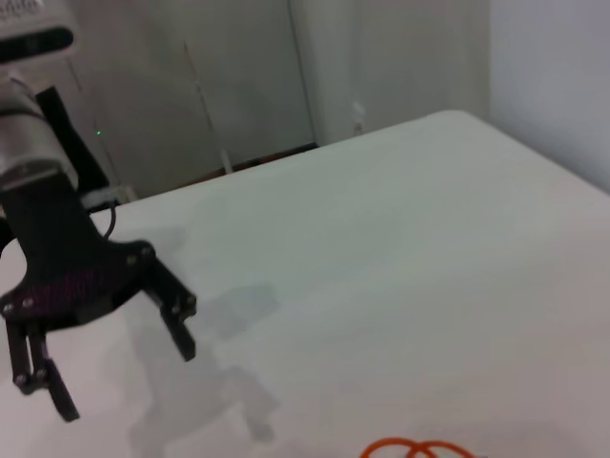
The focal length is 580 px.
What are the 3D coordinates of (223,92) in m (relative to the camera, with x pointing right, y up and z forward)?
(-0.252, 0.397, 1.659)

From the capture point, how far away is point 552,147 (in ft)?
2.243

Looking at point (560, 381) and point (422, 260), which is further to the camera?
point (422, 260)

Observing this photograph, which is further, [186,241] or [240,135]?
[240,135]

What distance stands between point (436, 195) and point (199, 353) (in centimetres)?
30.4

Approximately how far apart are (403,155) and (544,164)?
0.523 feet

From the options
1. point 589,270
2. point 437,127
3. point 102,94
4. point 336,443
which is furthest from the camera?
point 102,94

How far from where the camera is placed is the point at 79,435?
423 mm

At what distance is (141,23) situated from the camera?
1495mm

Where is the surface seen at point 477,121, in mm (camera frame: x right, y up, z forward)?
(214, 141, 752)

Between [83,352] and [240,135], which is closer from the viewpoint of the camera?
[83,352]

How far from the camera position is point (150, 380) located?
45.8cm

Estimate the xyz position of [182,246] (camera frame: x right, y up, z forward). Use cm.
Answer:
(-13.6, -1.7, 60.9)

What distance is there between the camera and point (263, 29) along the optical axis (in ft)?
5.237

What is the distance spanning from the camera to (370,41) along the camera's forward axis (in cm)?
110.7

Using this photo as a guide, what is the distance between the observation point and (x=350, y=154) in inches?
28.68

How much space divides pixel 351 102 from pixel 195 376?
0.981 metres

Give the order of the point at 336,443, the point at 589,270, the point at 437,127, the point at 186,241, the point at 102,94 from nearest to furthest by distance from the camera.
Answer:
the point at 336,443 < the point at 589,270 < the point at 186,241 < the point at 437,127 < the point at 102,94

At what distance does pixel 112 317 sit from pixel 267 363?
0.543ft

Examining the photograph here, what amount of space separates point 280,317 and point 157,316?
4.50 inches

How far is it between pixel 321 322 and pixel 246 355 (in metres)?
0.068

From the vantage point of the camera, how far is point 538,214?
0.567m

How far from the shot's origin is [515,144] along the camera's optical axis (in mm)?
688
